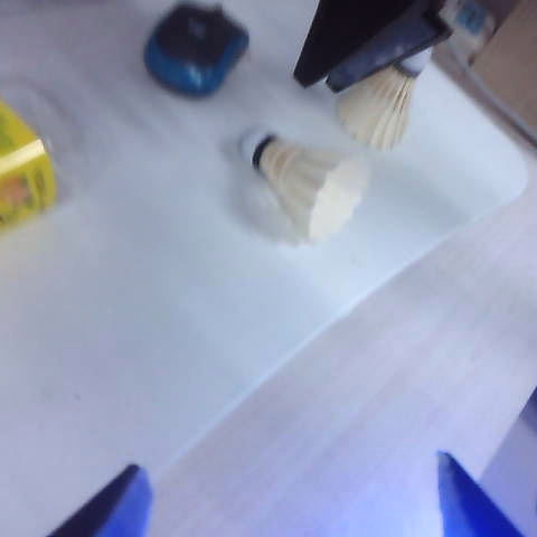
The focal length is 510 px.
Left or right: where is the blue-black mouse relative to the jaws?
left
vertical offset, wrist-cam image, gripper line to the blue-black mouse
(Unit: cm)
up: 4.3
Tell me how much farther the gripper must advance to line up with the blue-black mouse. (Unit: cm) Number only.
30.6
